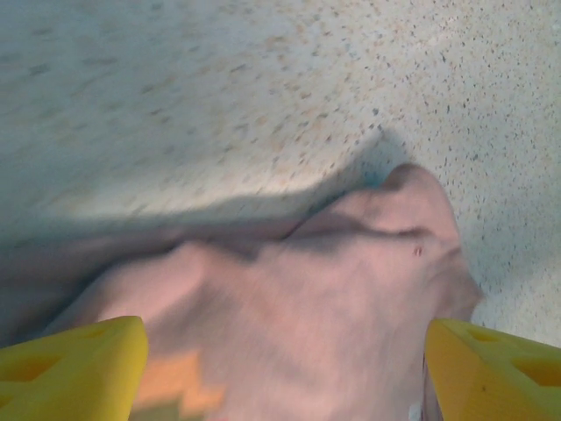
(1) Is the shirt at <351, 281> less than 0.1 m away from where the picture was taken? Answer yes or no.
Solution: no
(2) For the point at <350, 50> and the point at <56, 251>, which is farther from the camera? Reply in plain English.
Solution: Looks like the point at <350, 50>.
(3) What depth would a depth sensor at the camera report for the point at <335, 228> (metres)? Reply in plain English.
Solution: Its depth is about 0.154 m.
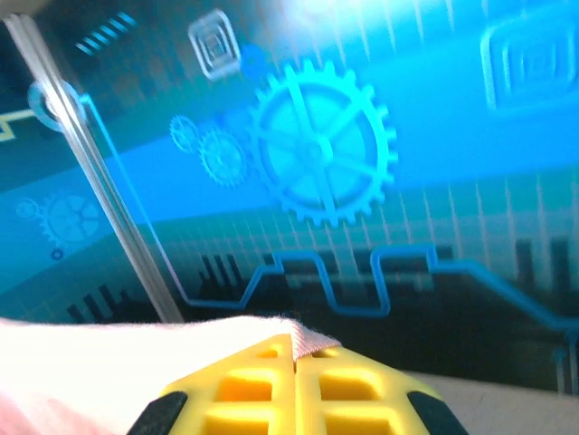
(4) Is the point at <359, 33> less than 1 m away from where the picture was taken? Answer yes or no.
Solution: yes
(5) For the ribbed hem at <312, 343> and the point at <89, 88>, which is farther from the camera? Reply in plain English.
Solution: Looks like the point at <89, 88>.
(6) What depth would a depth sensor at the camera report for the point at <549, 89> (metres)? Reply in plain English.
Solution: Its depth is about 0.424 m.
